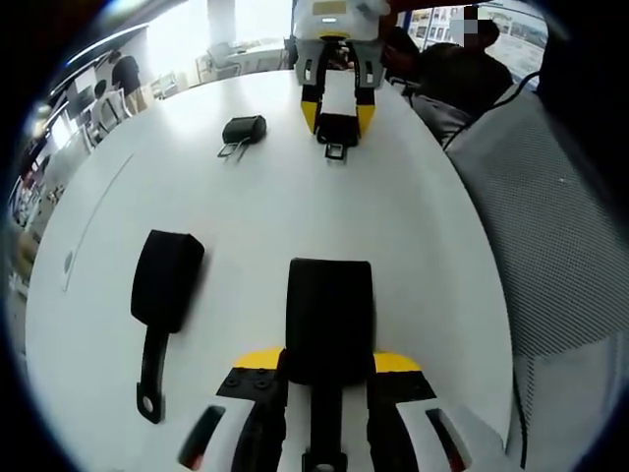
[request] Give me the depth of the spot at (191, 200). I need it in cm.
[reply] about 17.2 cm
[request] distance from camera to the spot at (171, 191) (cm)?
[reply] about 17.8 cm
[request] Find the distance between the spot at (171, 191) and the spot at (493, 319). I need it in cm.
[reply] about 34.2 cm
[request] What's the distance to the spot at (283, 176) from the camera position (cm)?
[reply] about 18.7 cm
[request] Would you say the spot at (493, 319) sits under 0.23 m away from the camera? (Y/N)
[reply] Y
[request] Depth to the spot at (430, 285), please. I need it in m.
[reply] about 0.142 m
